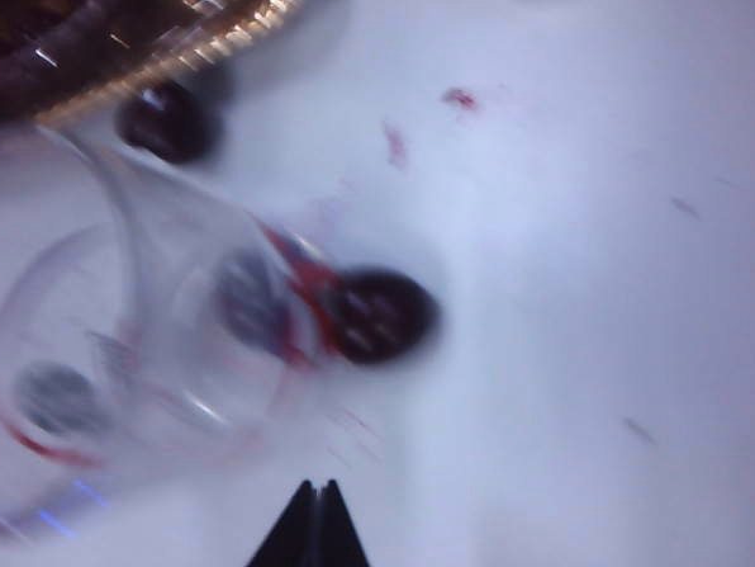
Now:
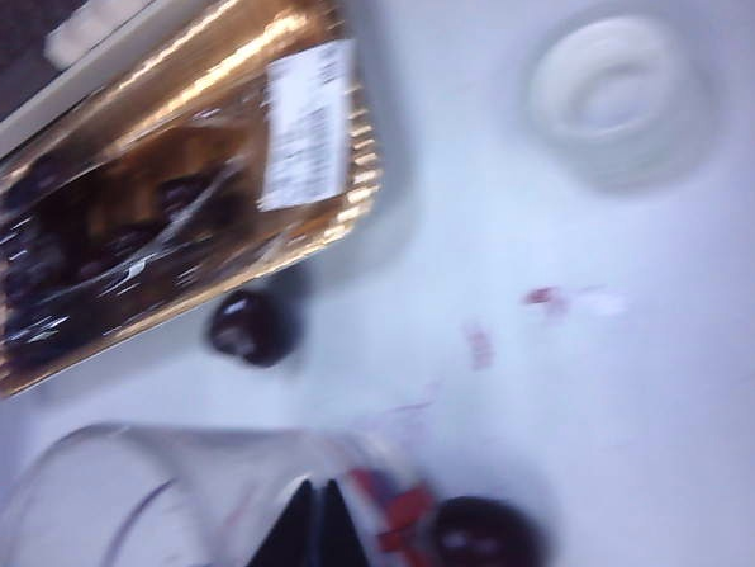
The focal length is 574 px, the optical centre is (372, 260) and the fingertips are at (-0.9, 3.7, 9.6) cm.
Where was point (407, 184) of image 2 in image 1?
out of view
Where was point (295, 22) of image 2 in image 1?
out of view
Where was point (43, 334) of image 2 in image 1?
out of view
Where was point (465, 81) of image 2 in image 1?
out of view
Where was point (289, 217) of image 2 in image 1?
out of view
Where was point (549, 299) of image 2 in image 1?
[464, 101]
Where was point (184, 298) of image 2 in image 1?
[96, 83]
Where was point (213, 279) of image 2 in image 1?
[130, 66]
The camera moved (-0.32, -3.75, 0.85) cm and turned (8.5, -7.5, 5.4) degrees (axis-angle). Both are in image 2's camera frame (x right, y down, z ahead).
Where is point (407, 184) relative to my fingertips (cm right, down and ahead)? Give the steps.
Same point in image 1: out of view, so can't triangulate
Depth ≈ 20.4 cm
Right of the camera = (x - centre x) * depth / focal length = (407 - 372) * 20.4 / 574 = 1.2 cm
Down from the camera = (y - centre y) * depth / focal length = (184 - 260) * 20.4 / 574 = -2.7 cm
Offset = (right, down, depth) - fingertips = (1.2, -2.7, 20.4) - (-0.9, 3.7, 9.6) = (2.1, -6.4, 10.8) cm
Is that point where the fingertips would close? no
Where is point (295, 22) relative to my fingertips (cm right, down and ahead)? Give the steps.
Same point in image 1: out of view, so can't triangulate
Depth ≈ 22.8 cm
Right of the camera = (x - centre x) * depth / focal length = (295 - 372) * 22.8 / 574 = -3.1 cm
Down from the camera = (y - centre y) * depth / focal length = (22 - 260) * 22.8 / 574 = -9.5 cm
Offset = (right, down, depth) - fingertips = (-3.1, -9.5, 22.8) - (-0.9, 3.7, 9.6) = (-2.2, -13.2, 13.2) cm
Is that point where the fingertips would close? no
